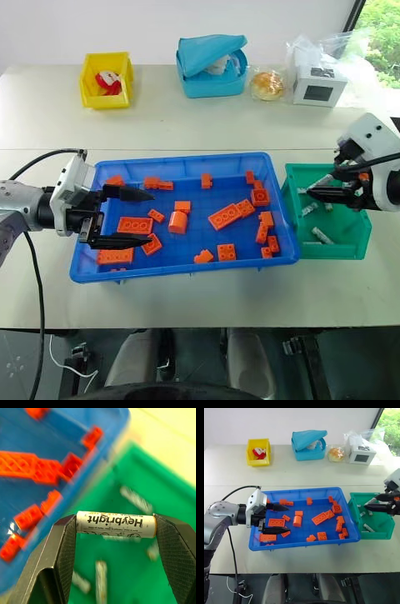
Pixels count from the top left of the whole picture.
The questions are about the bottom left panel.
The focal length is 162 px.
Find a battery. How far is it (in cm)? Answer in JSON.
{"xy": [115, 524], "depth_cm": 9.6}
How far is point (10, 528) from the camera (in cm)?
18.9
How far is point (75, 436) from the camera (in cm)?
22.3
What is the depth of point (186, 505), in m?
0.204
